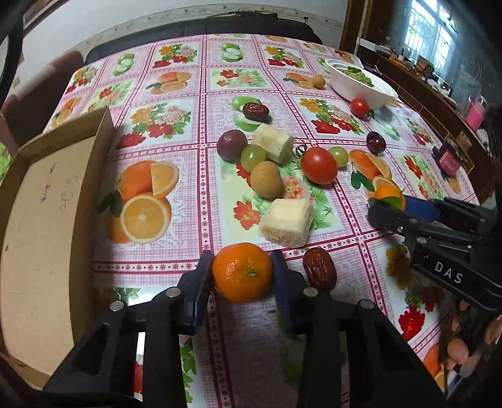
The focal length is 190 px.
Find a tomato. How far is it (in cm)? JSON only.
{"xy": [317, 164], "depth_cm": 14.9}
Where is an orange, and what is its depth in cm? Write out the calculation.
Location: (241, 266)
Edge pixels: (213, 276), (272, 269)
Span in the image = √((272 − 213)² + (276 − 269)²) = 59 px
Physical span ≈ 3.3 cm
Distance = focal length × physical span / span in the image = 190 × 3.3 / 59 = 10.6 cm
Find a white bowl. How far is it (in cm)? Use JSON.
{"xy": [377, 95], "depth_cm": 21.4}
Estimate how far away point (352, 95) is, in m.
0.245
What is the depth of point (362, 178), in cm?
17.7
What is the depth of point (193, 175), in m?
0.168
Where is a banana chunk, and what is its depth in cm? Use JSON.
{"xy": [286, 222], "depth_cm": 11.7}
